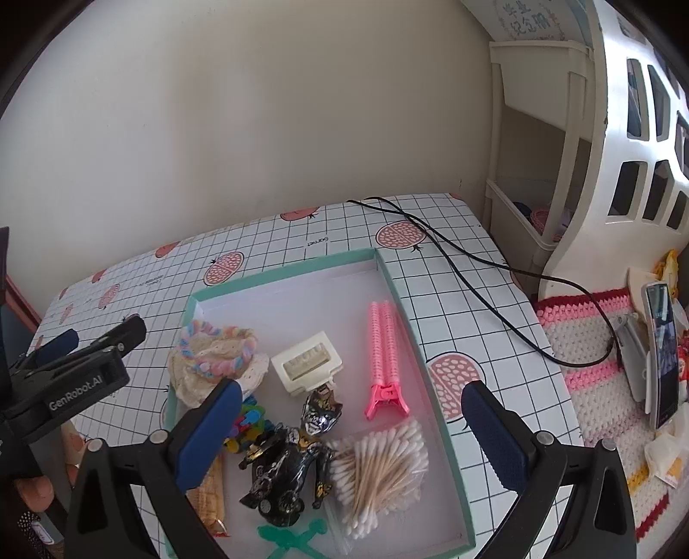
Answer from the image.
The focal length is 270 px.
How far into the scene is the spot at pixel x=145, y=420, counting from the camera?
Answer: 20.9 cm
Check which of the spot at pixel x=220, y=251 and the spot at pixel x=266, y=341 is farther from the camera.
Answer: The spot at pixel x=220, y=251
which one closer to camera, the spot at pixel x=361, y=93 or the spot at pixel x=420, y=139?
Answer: The spot at pixel x=361, y=93
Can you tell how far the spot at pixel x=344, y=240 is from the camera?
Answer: 35.3 cm
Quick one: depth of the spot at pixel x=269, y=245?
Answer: 37.1 cm
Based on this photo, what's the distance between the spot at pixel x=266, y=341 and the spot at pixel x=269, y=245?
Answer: 17.2 cm
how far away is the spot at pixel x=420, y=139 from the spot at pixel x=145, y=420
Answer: 57.0 cm
